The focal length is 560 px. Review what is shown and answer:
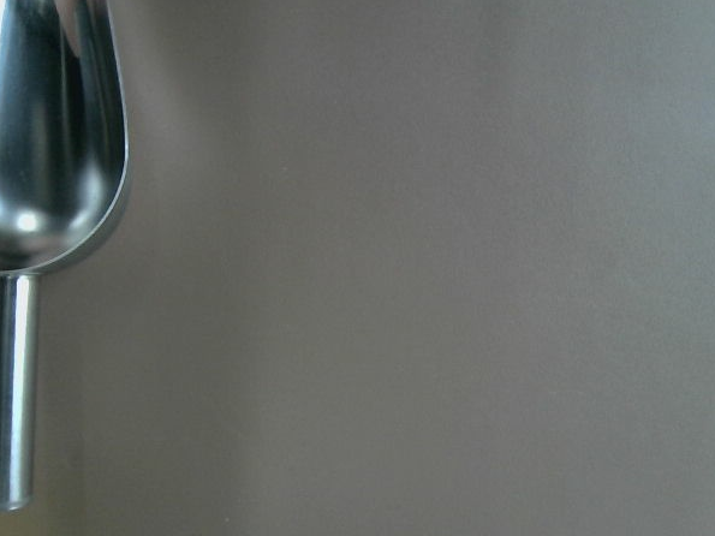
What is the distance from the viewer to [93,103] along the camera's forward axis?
0.792 ft

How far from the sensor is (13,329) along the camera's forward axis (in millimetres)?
223

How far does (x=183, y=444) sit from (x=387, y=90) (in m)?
0.20

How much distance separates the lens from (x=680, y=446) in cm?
28.6

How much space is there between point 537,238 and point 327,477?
16.0 centimetres

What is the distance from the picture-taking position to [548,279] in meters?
0.28

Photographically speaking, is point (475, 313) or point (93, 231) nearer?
point (93, 231)

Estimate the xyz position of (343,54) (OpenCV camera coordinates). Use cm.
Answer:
(-0.7, -10.2, 26.6)

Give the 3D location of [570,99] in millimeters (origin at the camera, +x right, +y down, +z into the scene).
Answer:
(103, -82, 271)

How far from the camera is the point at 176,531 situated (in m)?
0.28

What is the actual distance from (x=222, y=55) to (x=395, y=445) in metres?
0.21

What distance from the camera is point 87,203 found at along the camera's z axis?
24.6 cm

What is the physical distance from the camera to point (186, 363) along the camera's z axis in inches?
10.83

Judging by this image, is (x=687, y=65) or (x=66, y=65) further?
(x=687, y=65)

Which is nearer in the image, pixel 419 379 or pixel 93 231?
pixel 93 231

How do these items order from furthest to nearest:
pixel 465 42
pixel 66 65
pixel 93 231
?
pixel 465 42 > pixel 66 65 > pixel 93 231

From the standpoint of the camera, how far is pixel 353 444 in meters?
0.28

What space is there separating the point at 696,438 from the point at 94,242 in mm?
305

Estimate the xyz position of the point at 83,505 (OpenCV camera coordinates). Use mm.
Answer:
(-139, 120, 279)

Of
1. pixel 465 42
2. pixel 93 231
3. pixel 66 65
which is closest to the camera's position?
pixel 93 231

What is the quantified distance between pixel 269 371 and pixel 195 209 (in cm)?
8.8

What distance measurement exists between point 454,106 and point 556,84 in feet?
0.17

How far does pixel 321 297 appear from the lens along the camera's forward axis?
0.28 m
